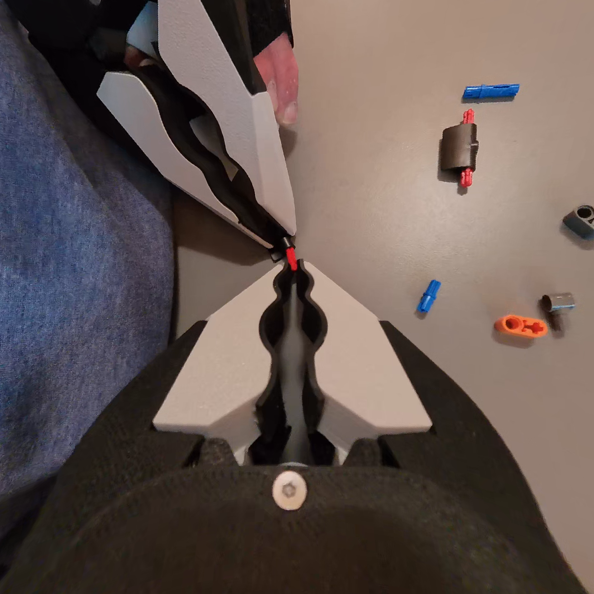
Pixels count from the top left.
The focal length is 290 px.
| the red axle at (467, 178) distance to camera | 0.138 meters. |
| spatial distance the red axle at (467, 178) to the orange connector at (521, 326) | 0.072 meters. |
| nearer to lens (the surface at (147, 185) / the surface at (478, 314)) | The surface at (478, 314). |
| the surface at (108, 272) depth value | 0.129 meters. |
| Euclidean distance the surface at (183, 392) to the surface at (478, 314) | 0.126 meters. |
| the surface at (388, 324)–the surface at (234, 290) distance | 0.095 meters. |
